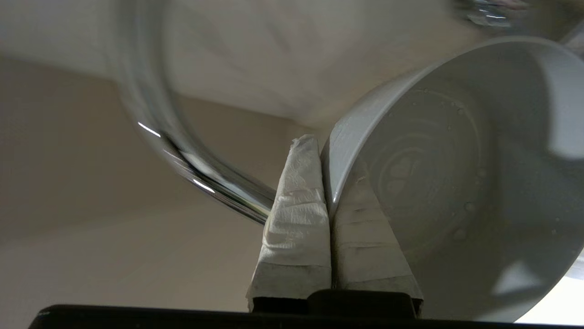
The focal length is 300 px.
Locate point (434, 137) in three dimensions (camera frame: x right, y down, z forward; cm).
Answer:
(8.3, -1.6, 17.0)

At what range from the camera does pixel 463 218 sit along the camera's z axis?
180 mm

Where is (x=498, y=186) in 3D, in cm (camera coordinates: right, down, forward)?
(12.0, 1.3, 16.9)

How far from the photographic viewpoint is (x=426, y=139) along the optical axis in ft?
0.556

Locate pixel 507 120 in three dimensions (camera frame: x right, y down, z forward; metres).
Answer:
(0.117, -0.024, 0.157)

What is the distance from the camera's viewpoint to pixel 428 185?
17.8cm

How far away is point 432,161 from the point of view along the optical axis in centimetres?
17.5

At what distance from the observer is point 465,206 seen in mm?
181

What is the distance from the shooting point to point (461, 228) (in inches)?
7.04

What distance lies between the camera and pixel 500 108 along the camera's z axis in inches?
6.09

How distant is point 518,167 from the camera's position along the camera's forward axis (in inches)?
6.28

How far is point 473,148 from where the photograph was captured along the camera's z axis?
0.174m
